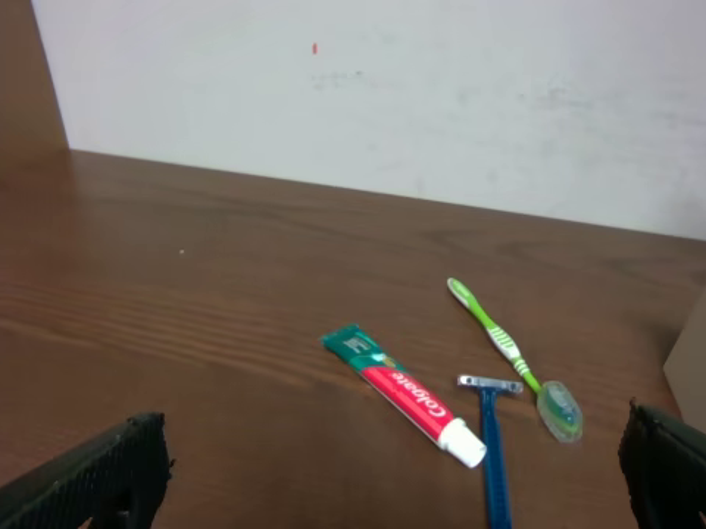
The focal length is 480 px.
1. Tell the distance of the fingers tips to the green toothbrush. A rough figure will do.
about 10 inches
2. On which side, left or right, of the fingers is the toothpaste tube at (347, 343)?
left
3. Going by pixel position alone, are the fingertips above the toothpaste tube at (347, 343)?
no
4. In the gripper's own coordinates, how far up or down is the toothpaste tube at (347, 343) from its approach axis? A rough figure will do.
down by 5 inches
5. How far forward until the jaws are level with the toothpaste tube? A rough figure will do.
about 9 inches
